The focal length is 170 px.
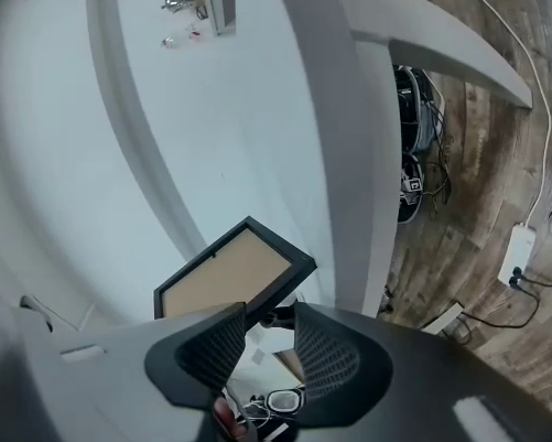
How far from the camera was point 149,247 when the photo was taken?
1.061 metres

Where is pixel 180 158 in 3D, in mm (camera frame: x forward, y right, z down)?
(918, -601, -399)

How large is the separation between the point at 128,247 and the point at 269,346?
2.623 metres

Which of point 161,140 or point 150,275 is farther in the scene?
point 150,275

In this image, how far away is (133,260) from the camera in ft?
3.585

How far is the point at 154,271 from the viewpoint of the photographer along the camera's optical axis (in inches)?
46.58

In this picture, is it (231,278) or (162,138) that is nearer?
(231,278)

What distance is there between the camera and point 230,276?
153mm

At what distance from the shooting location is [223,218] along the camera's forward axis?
1.185 m

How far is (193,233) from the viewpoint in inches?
47.30

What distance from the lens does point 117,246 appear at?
3.277ft

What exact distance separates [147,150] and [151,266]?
91.0 cm

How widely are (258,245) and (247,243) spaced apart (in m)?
0.016

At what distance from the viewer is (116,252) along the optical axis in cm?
102.3

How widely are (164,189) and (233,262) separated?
112.6 centimetres

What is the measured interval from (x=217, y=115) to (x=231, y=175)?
38.3cm

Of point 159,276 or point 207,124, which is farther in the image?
point 159,276

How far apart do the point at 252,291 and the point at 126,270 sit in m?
1.687

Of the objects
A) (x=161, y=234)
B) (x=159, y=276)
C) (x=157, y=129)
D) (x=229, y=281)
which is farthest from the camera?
(x=159, y=276)

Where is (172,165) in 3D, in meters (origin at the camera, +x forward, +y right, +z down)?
(0.930, -0.664, -0.358)

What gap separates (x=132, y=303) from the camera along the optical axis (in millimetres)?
1351

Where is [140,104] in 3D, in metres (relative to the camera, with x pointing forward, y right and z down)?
(0.697, -0.809, -0.711)

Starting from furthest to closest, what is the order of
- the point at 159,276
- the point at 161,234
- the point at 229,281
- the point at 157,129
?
the point at 159,276 → the point at 161,234 → the point at 157,129 → the point at 229,281
